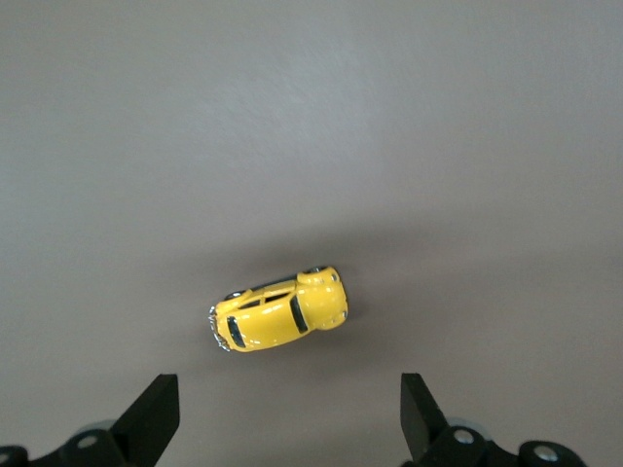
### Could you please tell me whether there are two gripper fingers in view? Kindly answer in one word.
Yes

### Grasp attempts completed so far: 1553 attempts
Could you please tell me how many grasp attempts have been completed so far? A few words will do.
1553 attempts

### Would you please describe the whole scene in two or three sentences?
A small yellow toy car with dark windows rests on a plain, smooth grey surface. Two black gripper fingers reach in from the bottom left and bottom right corners of the view. Nothing else is on the surface, apart from soft shadows around the car.

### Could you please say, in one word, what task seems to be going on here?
Grasping

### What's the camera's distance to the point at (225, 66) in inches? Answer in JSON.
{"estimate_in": 10.9}

